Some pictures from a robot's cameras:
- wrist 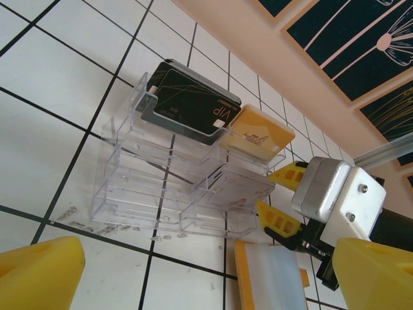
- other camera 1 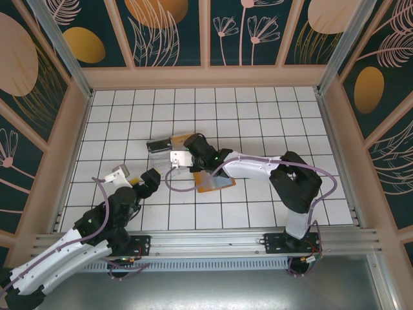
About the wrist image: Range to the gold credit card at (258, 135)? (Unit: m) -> 0.286
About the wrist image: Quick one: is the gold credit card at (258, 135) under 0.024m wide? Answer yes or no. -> No.
